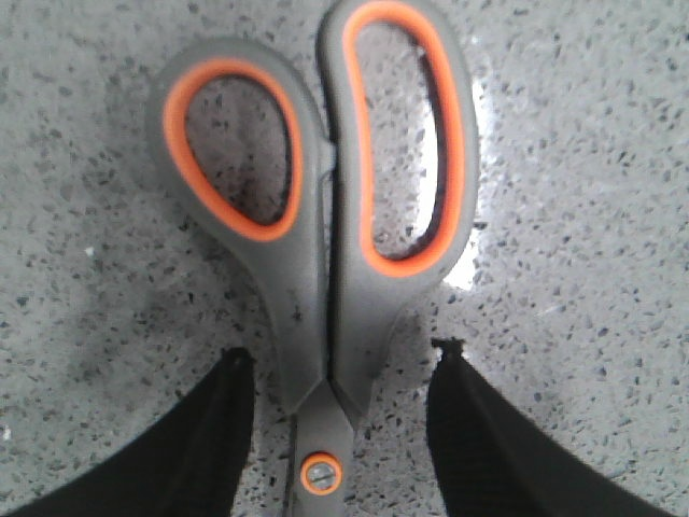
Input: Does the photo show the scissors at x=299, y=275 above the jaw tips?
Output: yes
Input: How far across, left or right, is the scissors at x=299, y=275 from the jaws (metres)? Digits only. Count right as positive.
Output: -0.010
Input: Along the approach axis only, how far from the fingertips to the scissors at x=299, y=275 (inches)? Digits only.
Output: 0.8
